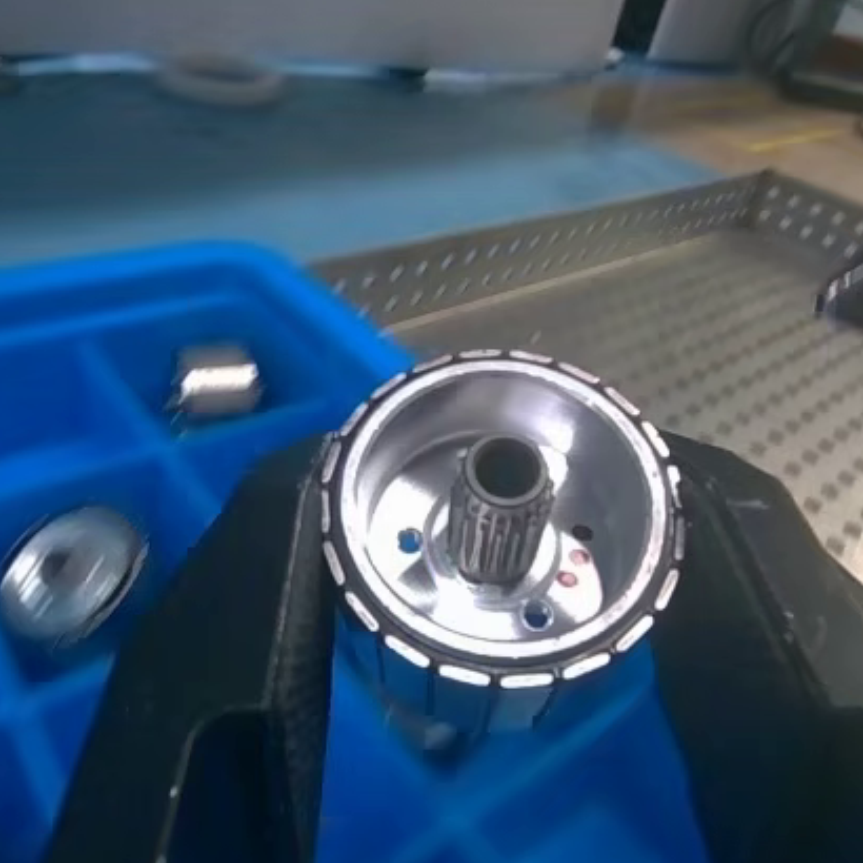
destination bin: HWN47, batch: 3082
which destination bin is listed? HWN47
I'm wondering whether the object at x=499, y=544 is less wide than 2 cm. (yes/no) no
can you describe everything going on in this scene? a black two-fingered gripper is holding a shiny round metal part with a ribbed hollow post in its middle. below it is a blue divided bin with a couple of other metal parts in its compartments, and a perforated metal tray sits off to the right. the background is blurry, with a blue surface and some pale shapes.
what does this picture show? a gripper holding a silvery cylindrical metal part above a blue compartment bin, next to a metal tray.
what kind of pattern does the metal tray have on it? rows of small holes
